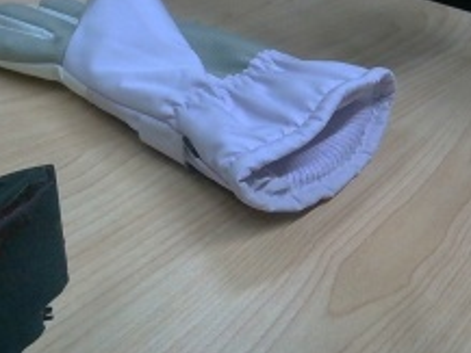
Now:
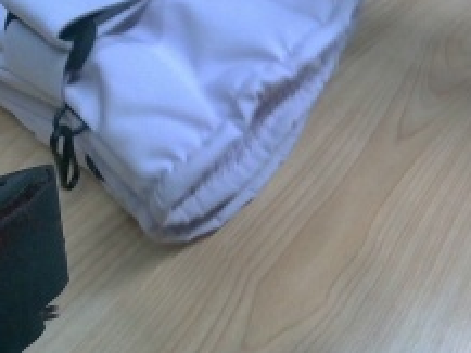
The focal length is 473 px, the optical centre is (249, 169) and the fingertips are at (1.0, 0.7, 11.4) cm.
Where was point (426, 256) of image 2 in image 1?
out of view
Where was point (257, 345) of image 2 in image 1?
[341, 312]
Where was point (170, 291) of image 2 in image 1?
[258, 261]
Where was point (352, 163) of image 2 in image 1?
[428, 177]
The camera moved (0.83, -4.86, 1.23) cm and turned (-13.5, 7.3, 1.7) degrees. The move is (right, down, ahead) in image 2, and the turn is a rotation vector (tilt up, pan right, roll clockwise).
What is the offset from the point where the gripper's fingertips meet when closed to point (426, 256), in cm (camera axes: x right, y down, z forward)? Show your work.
In image 1: out of view, so can't triangulate
Depth by eye ≈ 18.5 cm
Right of the camera = (x - centre x) · depth / focal length = (426 - 249) · 18.5 / 473 = 6.9 cm
Down from the camera = (y - centre y) · depth / focal length = (256 - 169) · 18.5 / 473 = 3.4 cm
Offset = (right, down, depth) - fingertips = (6.9, 3.4, 18.5) - (1.0, 0.7, 11.4) = (5.9, 2.7, 7.1) cm
Between the fingers? no
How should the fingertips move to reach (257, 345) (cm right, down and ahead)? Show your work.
In image 1: (341, 312)
Lens distortion: small
Corrected for the turn = (341, 312) rotated by (13.5, -7.3, -1.7) degrees = (279, 193)
Disparity in y = 193 - 345 = -152 px
Pixels from centre = 193 - 169 = 24 px
Depth = (focal length · move down - pixels from centre · move ahead) / disparity = (473 · (-4.86) - 24 · 1.23) / (-152) = (-2298.78 - 29.52) / (-152) = -2328.3 / (-152) = 15.3 cm
Right of the camera = (x - centre x) · depth / focal length = (257 - 249) · 15.3 / 473 = 0.3 cm
Down from the camera = (y - centre y) · depth / focal length = (345 - 169) · 15.3 / 473 = 5.7 cm
Offset = (right, down, depth) - fingertips = (0.3, 5.7, 15.3) - (1.0, 0.7, 11.4) = (-0.7, 5.0, 3.9) cm
Between the fingers? no
